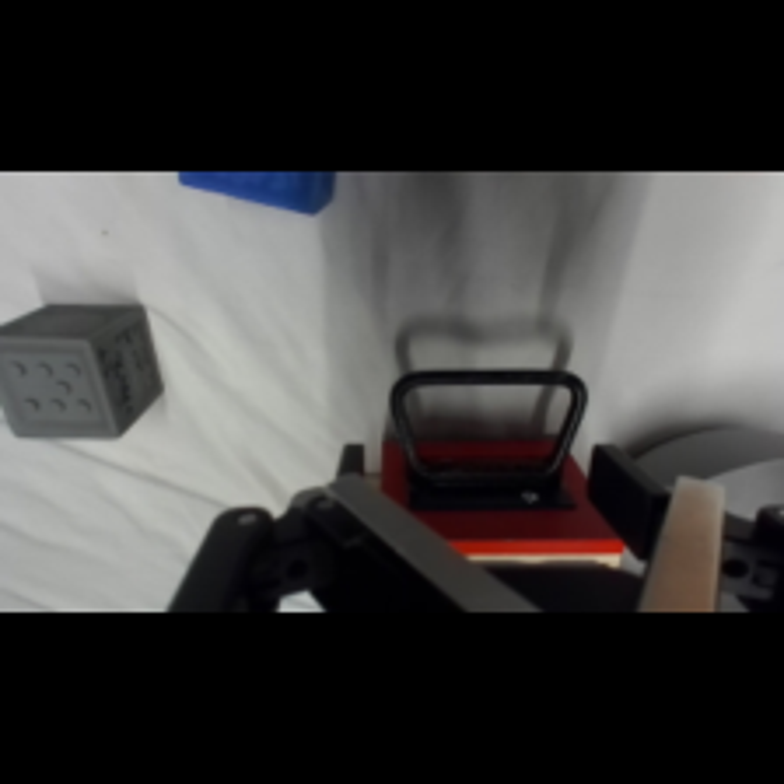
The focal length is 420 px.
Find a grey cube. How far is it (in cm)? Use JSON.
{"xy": [78, 369], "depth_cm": 20.5}
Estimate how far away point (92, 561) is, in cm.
33.5
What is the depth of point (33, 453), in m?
0.29
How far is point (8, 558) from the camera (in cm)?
33.5
